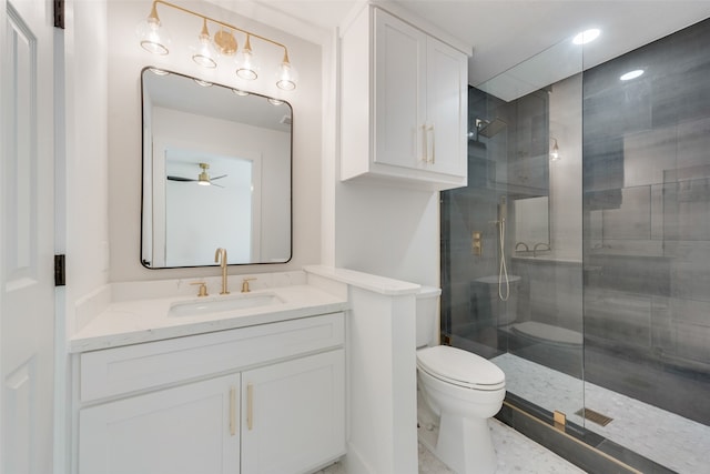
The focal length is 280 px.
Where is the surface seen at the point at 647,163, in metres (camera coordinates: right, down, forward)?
(1.89, -0.47, 1.84)

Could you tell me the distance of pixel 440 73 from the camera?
1.67m

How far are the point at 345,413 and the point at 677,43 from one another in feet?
9.36

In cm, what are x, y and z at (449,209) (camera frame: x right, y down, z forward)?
(77, -22, 230)

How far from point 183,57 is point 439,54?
1.41m

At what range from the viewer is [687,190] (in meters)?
1.69

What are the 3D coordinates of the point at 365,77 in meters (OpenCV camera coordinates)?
(0.05, -0.82, 1.46)

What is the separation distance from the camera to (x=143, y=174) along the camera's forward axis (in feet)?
4.60

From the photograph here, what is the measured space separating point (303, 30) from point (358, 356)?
6.25 ft

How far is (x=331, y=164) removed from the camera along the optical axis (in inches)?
67.6

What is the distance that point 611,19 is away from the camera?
63.0 inches

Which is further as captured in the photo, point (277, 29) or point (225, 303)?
point (277, 29)

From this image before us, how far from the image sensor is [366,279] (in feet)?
4.46

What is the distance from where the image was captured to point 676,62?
171 centimetres

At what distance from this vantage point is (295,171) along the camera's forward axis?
179cm

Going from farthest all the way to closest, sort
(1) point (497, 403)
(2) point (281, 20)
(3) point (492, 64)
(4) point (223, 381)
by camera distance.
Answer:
(3) point (492, 64) > (2) point (281, 20) > (1) point (497, 403) > (4) point (223, 381)

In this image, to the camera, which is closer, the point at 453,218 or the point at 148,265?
the point at 148,265

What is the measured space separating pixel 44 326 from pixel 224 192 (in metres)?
0.93

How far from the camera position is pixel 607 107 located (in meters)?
1.98

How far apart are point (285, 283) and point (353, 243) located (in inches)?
18.8

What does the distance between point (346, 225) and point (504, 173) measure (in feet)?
4.63

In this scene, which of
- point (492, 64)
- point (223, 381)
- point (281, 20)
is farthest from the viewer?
point (492, 64)
